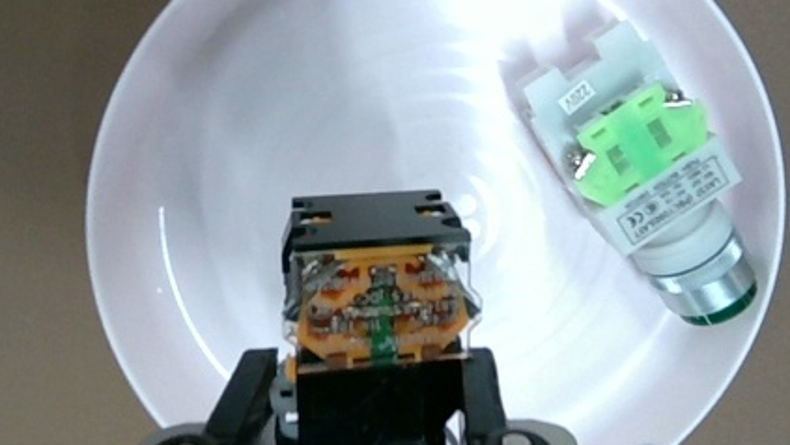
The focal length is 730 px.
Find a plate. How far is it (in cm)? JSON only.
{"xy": [348, 53], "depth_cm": 19.3}
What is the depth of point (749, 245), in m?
0.199
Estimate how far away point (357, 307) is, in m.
0.133
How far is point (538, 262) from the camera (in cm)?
21.1
